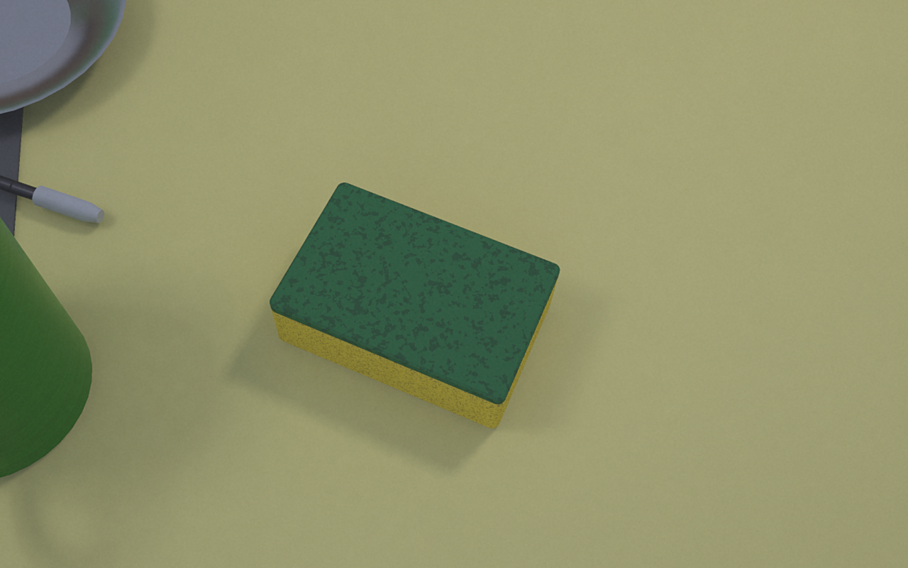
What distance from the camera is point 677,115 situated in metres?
0.495

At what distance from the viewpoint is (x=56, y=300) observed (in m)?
0.381

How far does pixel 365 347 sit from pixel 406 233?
0.183 ft

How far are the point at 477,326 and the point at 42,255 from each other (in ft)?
0.684

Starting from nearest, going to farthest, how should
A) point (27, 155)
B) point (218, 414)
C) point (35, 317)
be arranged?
point (35, 317), point (218, 414), point (27, 155)

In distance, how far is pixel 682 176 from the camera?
477 mm

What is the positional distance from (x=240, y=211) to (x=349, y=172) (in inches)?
2.22

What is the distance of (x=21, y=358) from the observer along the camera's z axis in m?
0.344

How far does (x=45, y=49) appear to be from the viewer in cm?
49.1

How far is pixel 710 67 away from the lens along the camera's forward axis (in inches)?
20.17

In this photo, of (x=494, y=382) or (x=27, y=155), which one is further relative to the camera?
(x=27, y=155)

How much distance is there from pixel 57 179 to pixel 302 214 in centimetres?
12.0

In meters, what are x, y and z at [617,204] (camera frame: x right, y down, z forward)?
(0.081, -0.039, 0.467)

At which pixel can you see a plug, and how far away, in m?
[54, 200], 0.441 m

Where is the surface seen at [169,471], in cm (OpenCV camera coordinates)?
(-11.8, 7.8, 39.4)

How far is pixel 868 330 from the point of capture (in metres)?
0.440

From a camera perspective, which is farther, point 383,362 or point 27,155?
point 27,155

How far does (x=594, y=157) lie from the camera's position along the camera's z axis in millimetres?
480
